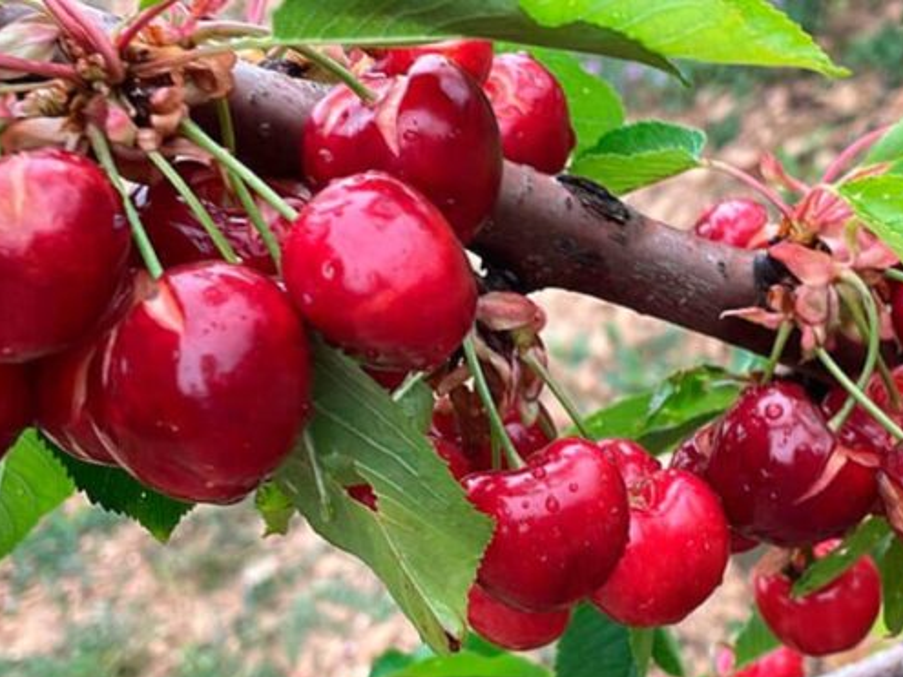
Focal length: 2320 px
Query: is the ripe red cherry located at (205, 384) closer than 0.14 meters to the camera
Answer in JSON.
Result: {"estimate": false}
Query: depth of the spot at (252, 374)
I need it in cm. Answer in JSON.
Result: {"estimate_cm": 24.4}
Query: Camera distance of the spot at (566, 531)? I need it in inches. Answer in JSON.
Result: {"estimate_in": 10.9}
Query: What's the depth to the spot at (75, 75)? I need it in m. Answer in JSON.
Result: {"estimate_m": 0.257}
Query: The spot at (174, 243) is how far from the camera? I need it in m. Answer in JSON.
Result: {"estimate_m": 0.267}
